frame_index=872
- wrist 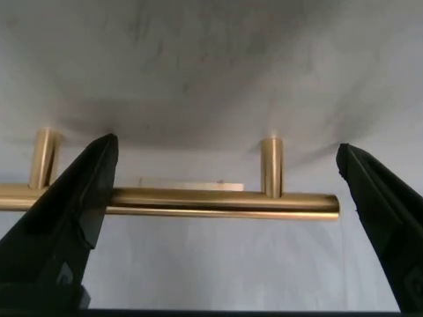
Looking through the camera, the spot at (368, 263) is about 51 centimeters away.
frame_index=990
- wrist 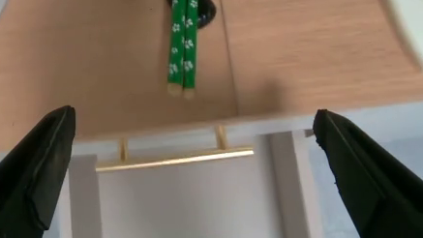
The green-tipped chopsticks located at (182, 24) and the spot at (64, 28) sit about 8 centimeters from each other.
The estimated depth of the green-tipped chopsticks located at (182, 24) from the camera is 18 centimeters.
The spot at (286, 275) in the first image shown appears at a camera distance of 50 centimeters.
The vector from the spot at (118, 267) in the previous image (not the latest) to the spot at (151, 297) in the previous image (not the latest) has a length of 8 centimeters.
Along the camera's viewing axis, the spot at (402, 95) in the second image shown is 19 centimeters out.
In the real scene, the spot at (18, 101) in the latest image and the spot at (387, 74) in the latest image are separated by 22 centimeters, point to point.
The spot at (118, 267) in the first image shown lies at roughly 49 centimeters from the camera.
